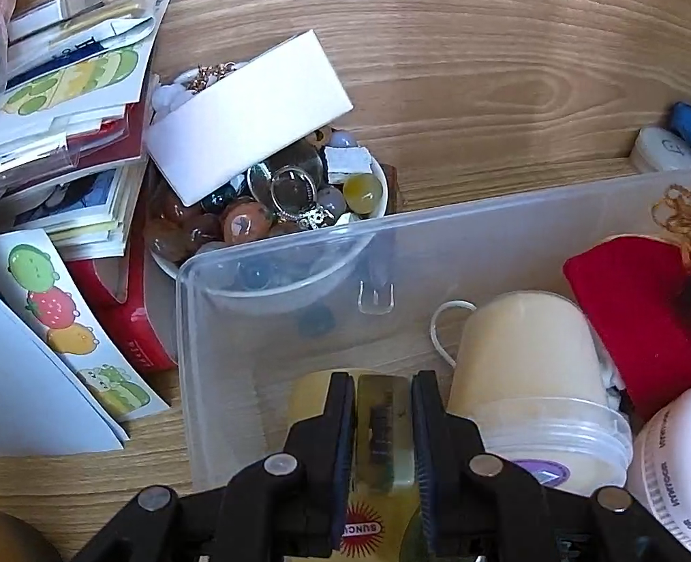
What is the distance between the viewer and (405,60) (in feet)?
0.66

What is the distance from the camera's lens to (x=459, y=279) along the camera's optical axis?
17.2 centimetres

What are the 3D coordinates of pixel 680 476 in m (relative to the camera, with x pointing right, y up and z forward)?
(0.102, -0.062, 0.088)

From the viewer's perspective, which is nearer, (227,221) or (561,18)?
(227,221)

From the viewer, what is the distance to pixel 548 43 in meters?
0.21

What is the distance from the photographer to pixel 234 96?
0.13 meters

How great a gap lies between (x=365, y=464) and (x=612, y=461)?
7.5cm

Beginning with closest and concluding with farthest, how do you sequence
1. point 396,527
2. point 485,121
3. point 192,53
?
point 396,527 → point 192,53 → point 485,121

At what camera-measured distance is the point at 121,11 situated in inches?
4.35

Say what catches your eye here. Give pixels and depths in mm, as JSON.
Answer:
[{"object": "white box", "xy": [249, 118], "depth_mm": 135}, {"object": "wood-grain counter", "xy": [454, 9], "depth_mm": 183}, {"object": "red pouch", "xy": [638, 303], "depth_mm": 129}, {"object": "cream jar", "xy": [523, 356], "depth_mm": 119}]

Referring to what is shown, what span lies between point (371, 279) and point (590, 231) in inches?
3.95

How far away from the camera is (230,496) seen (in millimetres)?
70

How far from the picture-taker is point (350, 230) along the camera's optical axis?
0.14 metres

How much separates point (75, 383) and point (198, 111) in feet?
0.35

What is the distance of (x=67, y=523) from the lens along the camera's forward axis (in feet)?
0.44

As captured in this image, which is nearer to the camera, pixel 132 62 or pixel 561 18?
pixel 132 62

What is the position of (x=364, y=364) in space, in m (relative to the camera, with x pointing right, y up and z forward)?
(0.008, -0.038, 0.187)

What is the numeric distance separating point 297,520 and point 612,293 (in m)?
0.13
